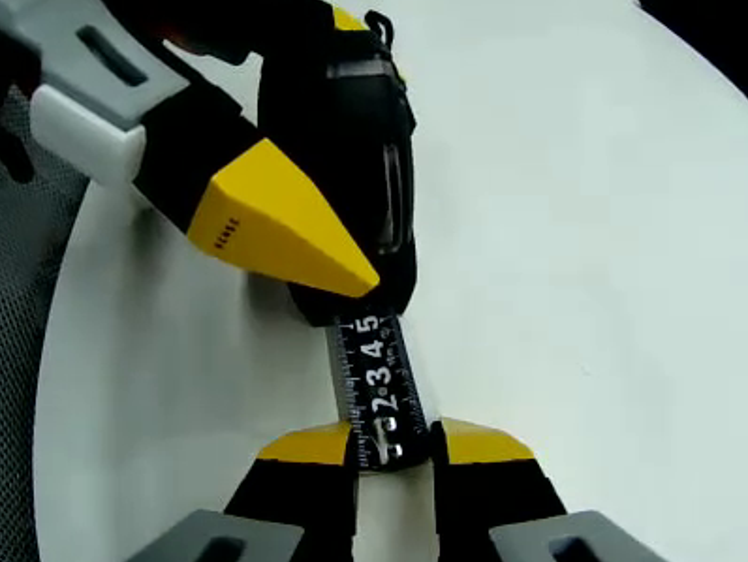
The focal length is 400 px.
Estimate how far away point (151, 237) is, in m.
0.18
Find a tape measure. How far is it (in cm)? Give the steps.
Position in the image: (382, 405)
Edge pixels: (344, 401), (414, 383)
Size in pixels = sqrt((414 - 344)**2 + (401 - 383)**2) = 72 px
Physical size ~ 2.3 cm
Depth = focal length * physical size / size in pixels = 400 * 2.3 / 72 = 12.8 cm
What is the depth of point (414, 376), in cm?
13.5
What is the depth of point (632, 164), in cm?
19.5
